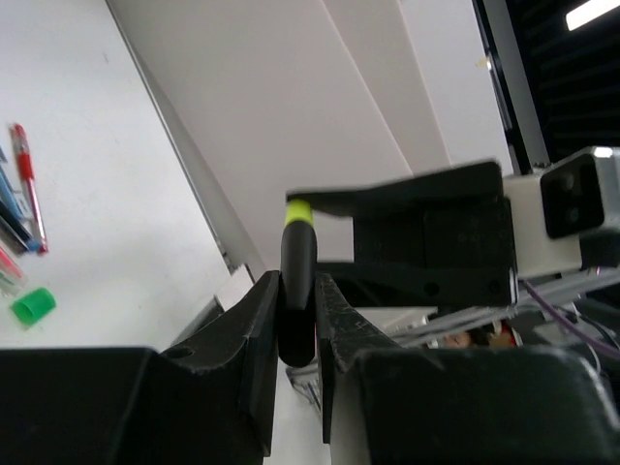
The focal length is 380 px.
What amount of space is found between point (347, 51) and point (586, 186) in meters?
0.736

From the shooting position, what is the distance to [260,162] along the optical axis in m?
0.866

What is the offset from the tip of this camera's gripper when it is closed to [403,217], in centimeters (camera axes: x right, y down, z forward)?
(6.3, -2.9, 9.0)

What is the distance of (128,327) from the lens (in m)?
0.479

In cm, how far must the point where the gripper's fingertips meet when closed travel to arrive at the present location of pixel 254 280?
80.5

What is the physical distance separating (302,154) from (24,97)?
52.7 centimetres

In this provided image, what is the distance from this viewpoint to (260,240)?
2.980 ft

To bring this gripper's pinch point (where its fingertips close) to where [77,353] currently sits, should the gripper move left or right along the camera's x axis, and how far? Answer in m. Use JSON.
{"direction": "left", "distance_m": 0.016}

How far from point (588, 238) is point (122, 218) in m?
0.546

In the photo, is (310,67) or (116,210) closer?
(116,210)

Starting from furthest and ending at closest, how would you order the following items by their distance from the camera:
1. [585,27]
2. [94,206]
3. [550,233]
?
[585,27] → [94,206] → [550,233]

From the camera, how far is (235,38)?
806mm

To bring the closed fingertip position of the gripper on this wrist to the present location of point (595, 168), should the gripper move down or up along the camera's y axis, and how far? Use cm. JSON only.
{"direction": "up", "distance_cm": 5.0}

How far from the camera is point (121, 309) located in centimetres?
48.0

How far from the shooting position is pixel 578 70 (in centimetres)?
334.7

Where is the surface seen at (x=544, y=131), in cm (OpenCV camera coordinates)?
(242.3, -111.3, 391.8)

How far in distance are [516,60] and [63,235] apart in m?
4.434

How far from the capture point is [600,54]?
3.096m

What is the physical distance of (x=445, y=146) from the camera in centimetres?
90.1

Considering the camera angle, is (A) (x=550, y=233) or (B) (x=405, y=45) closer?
(A) (x=550, y=233)

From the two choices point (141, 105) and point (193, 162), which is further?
point (193, 162)

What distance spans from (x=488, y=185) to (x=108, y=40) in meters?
0.739

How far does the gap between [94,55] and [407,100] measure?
0.629 metres

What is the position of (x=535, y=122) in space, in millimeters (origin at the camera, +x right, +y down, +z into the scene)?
(2313, -1200, 3904)

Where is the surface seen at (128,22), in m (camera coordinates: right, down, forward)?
(-0.393, -0.459, 0.800)

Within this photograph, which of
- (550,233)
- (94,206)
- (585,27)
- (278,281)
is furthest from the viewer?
(585,27)

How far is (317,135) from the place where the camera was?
0.857 metres
